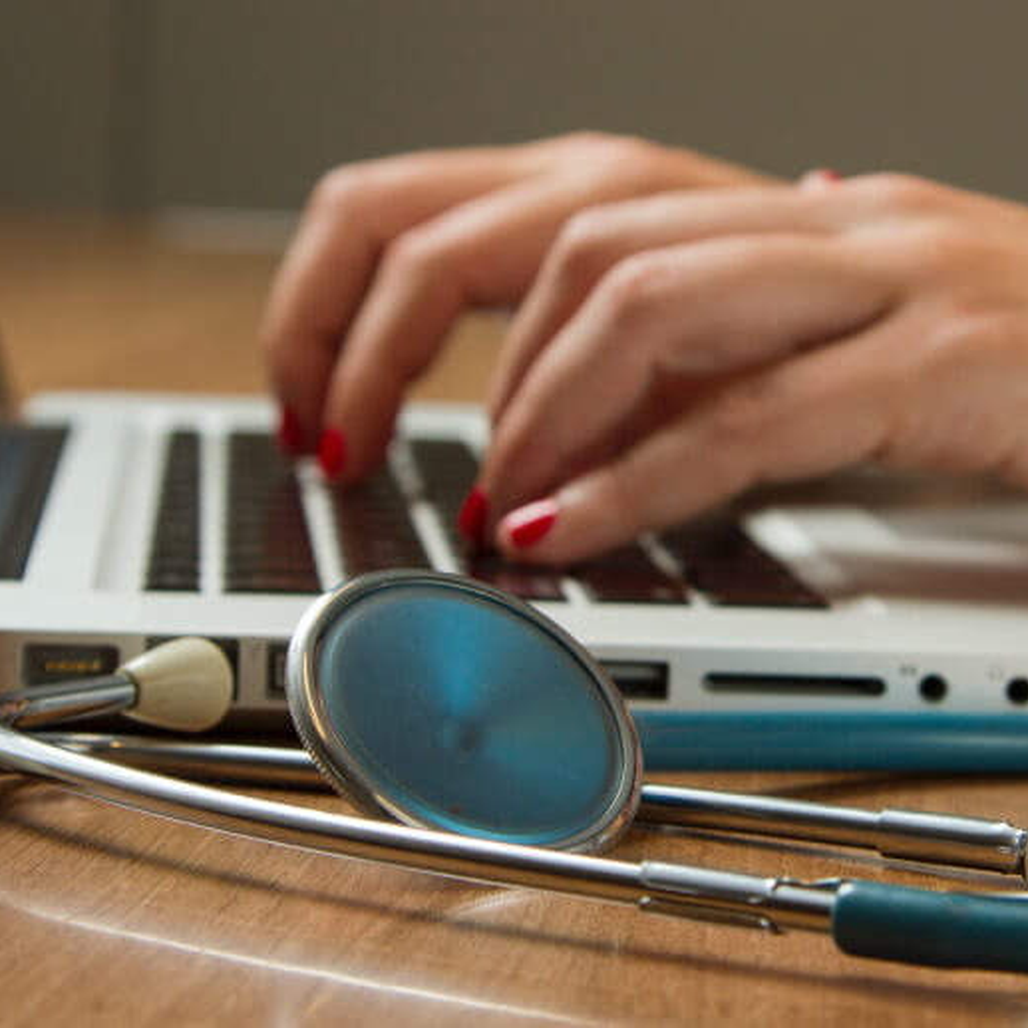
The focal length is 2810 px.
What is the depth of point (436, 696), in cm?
31.1
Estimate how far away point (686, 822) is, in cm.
31.9
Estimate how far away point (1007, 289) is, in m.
0.428
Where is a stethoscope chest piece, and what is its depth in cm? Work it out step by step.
Location: (462, 714)
Endpoints: (295, 631), (637, 798)
Size in the image = √((637 - 295)² + (798 - 631)²) = 381 px
Real size ≈ 4.2 cm
Distance from the camera = focal length × real size / size in the image = 2810 × 4.2 / 381 = 31.0 cm
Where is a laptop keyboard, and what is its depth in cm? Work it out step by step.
Location: (396, 533)
Endpoints: (164, 504), (820, 599)
Size in the image = √((820 - 164)² + (599 - 504)²) = 663 px
Real size ≈ 10.1 cm
Distance from the camera = focal length × real size / size in the image = 2810 × 10.1 / 663 = 42.8 cm
